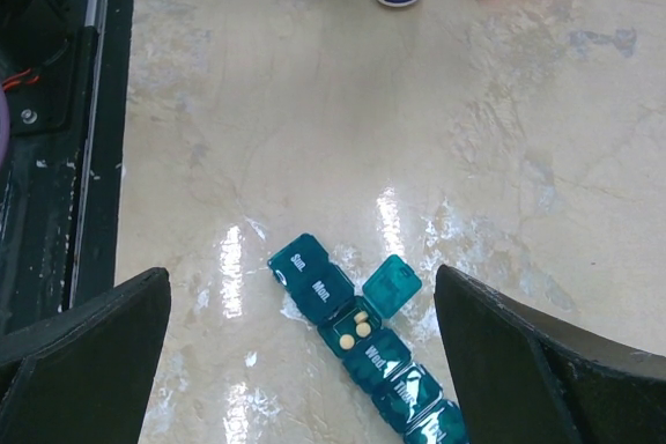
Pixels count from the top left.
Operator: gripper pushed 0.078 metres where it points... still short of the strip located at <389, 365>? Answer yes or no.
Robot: no
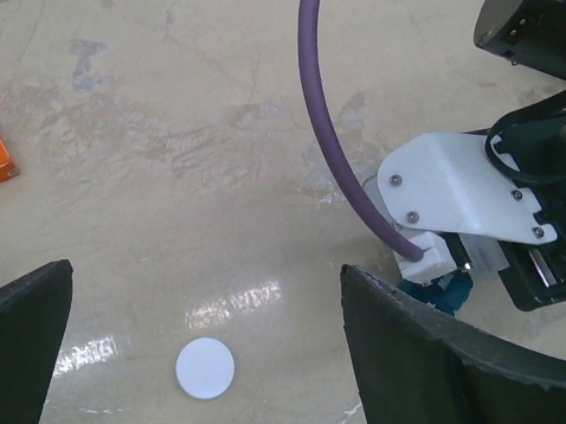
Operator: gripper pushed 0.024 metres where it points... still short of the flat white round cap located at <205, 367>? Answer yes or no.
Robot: yes
